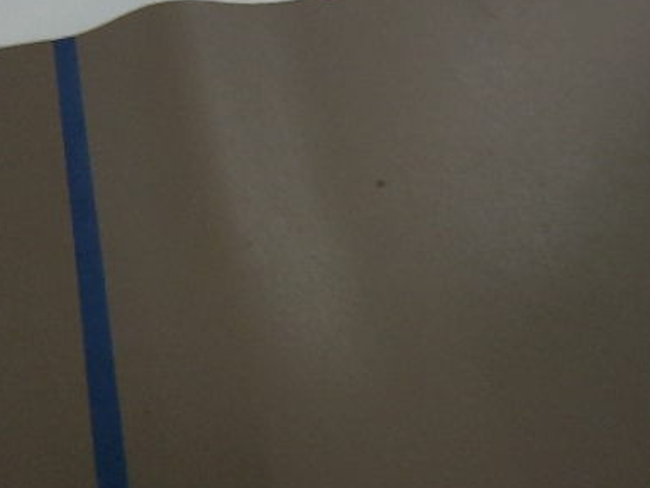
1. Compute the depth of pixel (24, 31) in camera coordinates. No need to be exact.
20 in
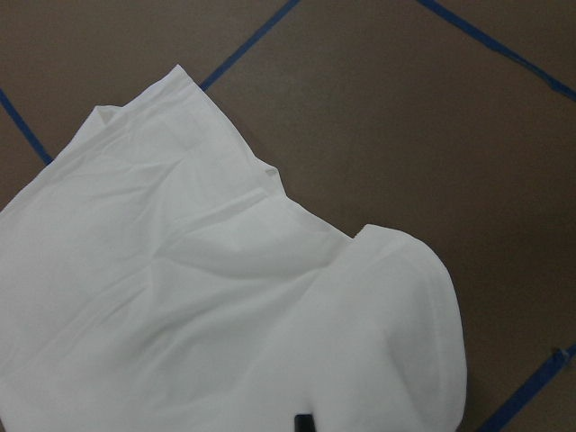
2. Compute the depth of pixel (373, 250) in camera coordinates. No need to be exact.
12 in
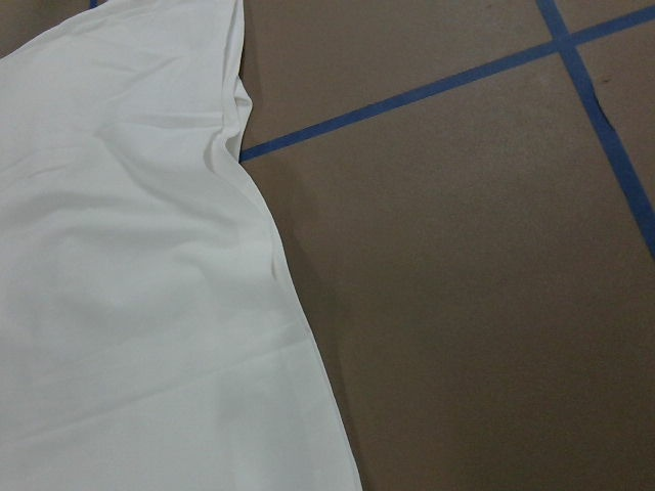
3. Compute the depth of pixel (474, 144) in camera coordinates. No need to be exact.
12 in
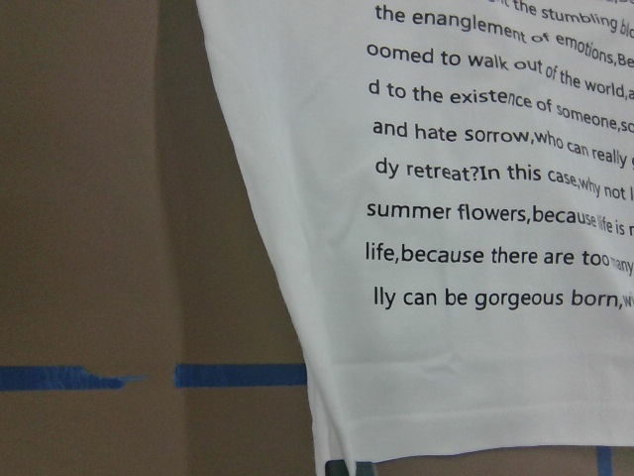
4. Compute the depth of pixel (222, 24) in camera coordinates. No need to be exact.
9 in
